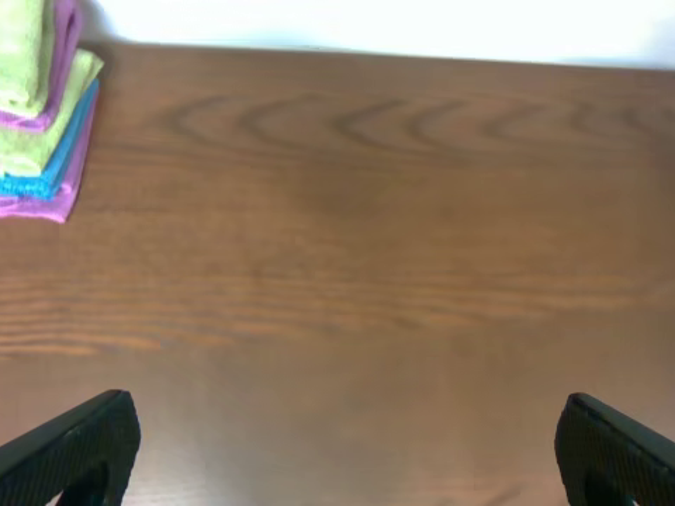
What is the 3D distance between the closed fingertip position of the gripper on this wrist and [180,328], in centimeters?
40.7

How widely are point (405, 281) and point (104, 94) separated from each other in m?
0.401

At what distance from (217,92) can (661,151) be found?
0.619 metres

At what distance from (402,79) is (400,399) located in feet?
1.309

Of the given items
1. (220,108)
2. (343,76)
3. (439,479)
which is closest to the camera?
(439,479)

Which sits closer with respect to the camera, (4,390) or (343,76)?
(4,390)

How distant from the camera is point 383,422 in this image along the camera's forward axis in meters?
0.480

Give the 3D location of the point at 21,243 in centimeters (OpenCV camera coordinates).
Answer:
(-31.8, -0.9, 46.0)

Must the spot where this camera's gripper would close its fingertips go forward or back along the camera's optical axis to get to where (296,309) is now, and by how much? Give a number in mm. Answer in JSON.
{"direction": "forward", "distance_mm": 398}

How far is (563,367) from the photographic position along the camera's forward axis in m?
0.533

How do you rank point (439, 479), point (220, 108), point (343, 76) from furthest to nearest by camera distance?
point (343, 76) > point (220, 108) > point (439, 479)

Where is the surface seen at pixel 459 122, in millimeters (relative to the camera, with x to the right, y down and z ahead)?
(159, -170, 593)

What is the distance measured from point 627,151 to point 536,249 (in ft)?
0.732

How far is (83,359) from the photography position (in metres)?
0.444

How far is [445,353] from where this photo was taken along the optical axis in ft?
1.677

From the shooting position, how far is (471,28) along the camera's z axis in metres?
0.588

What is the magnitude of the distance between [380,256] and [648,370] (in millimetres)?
364

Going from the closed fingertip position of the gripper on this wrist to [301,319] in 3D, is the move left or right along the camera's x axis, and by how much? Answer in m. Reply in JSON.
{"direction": "left", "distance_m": 0.039}

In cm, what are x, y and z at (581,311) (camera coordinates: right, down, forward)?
(30.1, 7.2, 55.6)

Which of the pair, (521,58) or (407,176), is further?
(521,58)

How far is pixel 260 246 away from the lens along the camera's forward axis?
504 mm

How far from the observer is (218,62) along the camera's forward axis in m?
0.551

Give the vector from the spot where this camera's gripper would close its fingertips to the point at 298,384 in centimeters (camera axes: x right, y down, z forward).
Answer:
(-4.0, 10.3, 37.9)

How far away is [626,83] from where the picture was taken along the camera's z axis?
666 millimetres

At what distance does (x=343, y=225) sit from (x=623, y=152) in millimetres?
423

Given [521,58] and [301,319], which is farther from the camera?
[521,58]

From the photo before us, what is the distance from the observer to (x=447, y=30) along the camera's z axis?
0.587 metres
